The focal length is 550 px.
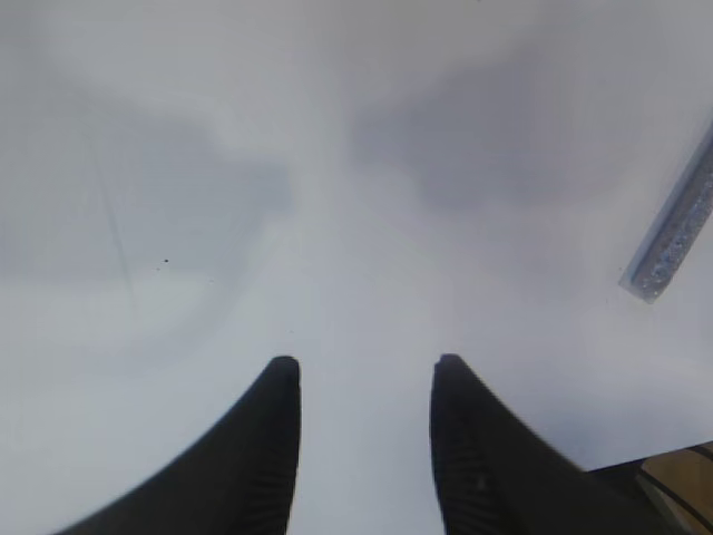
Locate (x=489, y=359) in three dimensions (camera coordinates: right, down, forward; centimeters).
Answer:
(6.0, 4.9, 24.6)

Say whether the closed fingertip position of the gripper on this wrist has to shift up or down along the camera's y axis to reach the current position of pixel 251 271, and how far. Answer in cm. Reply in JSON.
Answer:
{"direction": "up", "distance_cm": 2.3}

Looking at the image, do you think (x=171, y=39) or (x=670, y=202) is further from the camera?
(x=670, y=202)

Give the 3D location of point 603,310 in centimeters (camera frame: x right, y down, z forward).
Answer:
(11.3, 2.8, 25.2)

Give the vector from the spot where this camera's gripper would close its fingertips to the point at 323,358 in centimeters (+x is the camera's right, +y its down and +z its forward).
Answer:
(-1.6, 1.5, 11.4)

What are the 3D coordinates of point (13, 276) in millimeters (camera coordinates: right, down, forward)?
(-131, 11, 211)

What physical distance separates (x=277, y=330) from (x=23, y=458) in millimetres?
111

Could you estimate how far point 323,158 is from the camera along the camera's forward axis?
22.5 centimetres

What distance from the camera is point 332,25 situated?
0.219m

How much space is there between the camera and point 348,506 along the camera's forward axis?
0.243 metres

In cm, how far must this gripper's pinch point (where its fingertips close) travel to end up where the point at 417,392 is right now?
12.9

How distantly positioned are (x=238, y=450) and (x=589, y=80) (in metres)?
0.221

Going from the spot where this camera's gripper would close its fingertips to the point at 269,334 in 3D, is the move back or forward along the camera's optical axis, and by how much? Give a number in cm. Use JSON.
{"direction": "forward", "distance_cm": 10.9}

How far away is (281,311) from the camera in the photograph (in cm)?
23.0

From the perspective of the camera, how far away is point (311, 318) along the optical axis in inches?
9.13

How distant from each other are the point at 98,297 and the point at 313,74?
0.402 ft

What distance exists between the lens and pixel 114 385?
0.729 ft

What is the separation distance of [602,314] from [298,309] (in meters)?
0.139

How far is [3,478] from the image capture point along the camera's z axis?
21.9cm

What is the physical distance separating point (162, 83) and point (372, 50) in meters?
0.083

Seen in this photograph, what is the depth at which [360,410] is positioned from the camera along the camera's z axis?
24.0 centimetres

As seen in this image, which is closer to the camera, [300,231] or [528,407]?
[300,231]

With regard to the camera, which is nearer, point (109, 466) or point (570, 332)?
point (109, 466)

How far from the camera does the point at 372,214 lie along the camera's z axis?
23.1 centimetres

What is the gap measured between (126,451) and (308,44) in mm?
180
